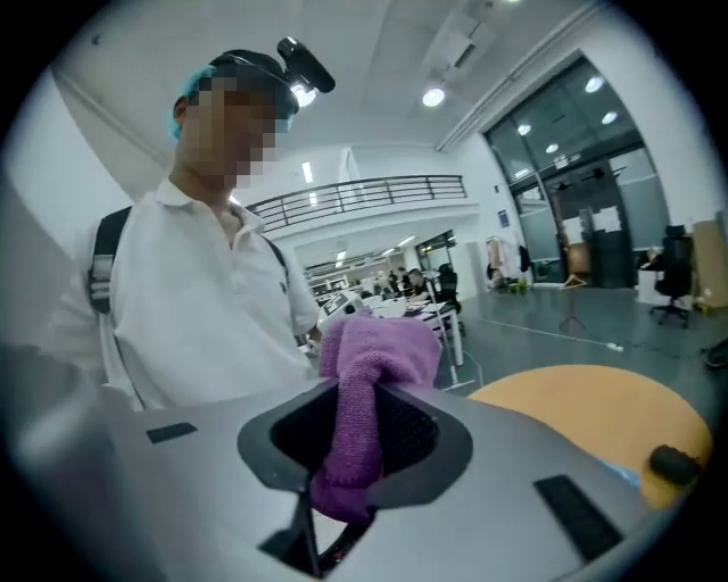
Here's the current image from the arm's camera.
Checking point [377, 211] against point [481, 250], the one with less depth is point [377, 211].
For point [446, 171] versus point [484, 305], closer to the camera is point [484, 305].
Looking at point [463, 225] and point [299, 207], the one further back is point [463, 225].
